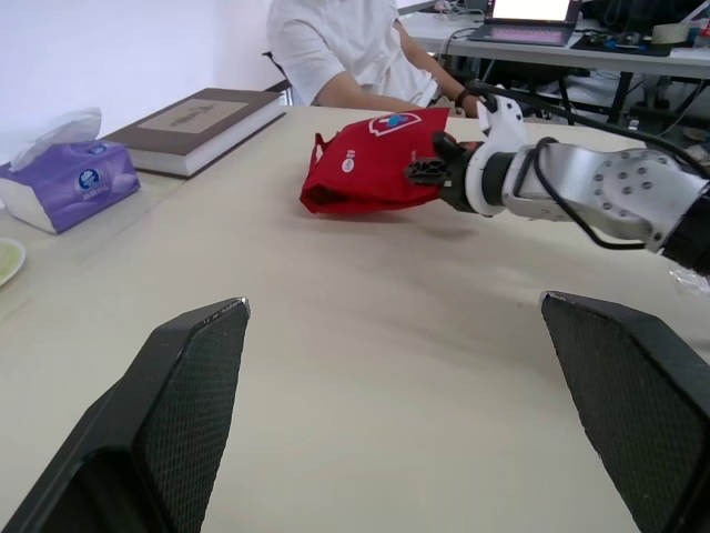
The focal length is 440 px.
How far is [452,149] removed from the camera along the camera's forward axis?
1.272ft

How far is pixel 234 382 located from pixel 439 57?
1.507m

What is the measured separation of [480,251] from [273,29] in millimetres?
842

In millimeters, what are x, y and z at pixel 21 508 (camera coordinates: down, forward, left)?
(29, 52, 41)

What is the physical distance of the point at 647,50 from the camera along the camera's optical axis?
111.1 centimetres

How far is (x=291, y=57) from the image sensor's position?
0.988 m

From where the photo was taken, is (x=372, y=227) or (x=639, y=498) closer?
(x=639, y=498)

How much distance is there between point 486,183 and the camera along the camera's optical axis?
361 mm

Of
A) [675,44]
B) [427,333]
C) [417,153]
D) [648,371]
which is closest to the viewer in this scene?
[648,371]

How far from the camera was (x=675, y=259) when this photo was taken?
0.288m

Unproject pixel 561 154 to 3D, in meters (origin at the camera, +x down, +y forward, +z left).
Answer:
(-0.083, 0.310, -0.146)

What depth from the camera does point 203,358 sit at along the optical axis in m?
0.075

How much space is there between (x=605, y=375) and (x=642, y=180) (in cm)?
26.4

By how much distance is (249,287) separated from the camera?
384mm

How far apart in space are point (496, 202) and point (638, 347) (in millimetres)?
312

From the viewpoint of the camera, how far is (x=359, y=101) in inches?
38.65

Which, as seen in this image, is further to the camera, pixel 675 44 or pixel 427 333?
pixel 675 44

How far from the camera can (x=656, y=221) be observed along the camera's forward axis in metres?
0.280

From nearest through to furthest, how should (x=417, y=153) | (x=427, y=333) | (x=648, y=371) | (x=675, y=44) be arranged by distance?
(x=648, y=371)
(x=427, y=333)
(x=417, y=153)
(x=675, y=44)

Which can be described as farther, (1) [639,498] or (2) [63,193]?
(2) [63,193]

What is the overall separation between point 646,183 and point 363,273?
22.5 cm

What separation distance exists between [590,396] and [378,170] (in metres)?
0.391

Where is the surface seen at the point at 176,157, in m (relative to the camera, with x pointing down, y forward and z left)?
(-0.148, 0.563, 0.239)
